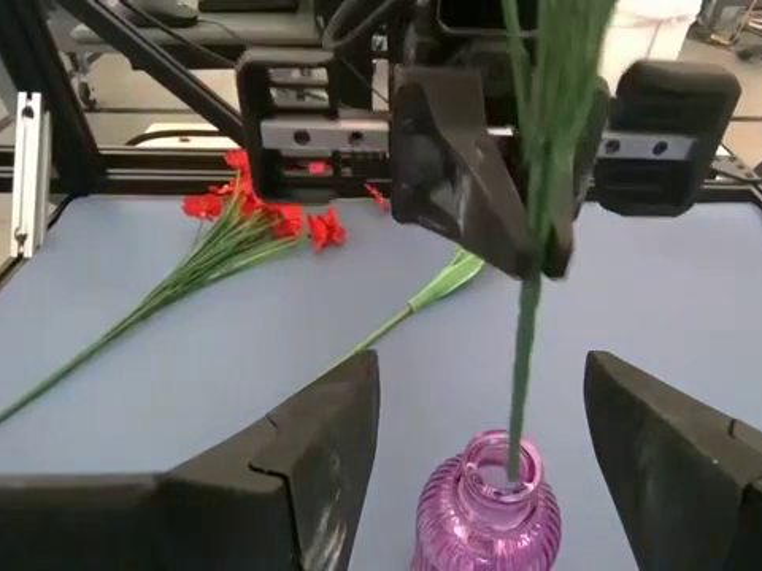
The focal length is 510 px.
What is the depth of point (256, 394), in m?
0.35
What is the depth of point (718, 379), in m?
0.38
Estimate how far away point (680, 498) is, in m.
0.07
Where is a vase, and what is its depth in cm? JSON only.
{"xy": [488, 517], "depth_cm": 19.1}
